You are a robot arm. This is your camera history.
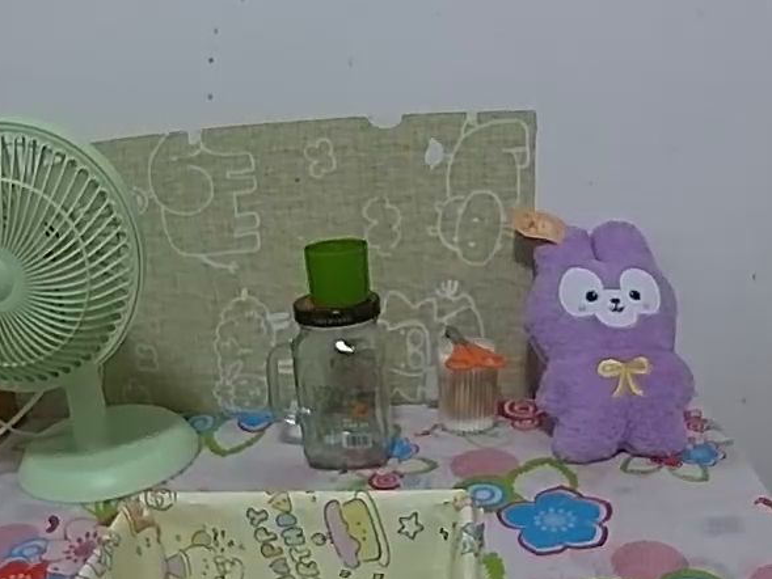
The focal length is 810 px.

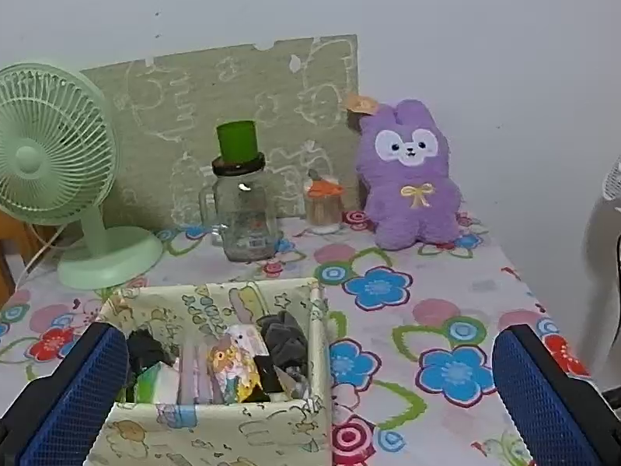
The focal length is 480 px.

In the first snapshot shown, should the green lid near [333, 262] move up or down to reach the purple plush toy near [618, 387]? Down
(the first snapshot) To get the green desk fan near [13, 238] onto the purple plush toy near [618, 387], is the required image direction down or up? Down
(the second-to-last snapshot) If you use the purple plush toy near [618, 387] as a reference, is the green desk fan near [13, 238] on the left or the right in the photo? Left
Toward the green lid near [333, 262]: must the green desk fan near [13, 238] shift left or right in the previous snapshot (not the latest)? Right
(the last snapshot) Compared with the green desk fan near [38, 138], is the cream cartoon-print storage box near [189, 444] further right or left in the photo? Right
